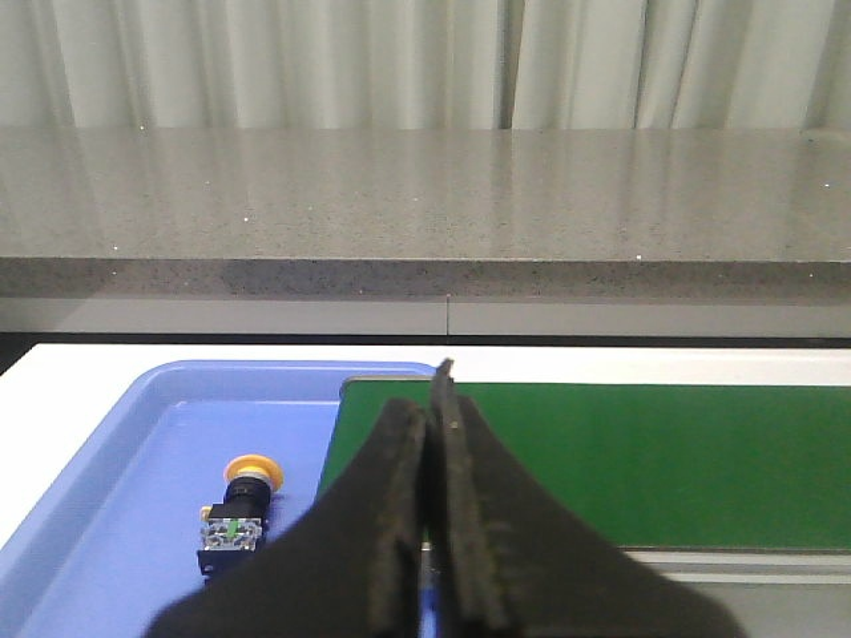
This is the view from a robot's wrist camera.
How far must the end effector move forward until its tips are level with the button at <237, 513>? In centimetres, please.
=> 23.1 centimetres or so.
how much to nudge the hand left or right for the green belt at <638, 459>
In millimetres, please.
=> Probably 128 millimetres right.
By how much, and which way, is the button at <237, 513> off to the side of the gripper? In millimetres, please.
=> Estimate: 111 millimetres left.
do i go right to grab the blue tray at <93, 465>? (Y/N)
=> N
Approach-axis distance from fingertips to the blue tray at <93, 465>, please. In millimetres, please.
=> About 291 millimetres along the axis.
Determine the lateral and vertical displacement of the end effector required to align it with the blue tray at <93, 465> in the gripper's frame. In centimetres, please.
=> It's 22.5 centimetres left and 20.0 centimetres down.
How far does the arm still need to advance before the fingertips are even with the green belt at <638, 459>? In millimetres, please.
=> Roughly 229 millimetres.
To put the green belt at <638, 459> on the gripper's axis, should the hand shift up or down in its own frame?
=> It's down in the gripper's frame.
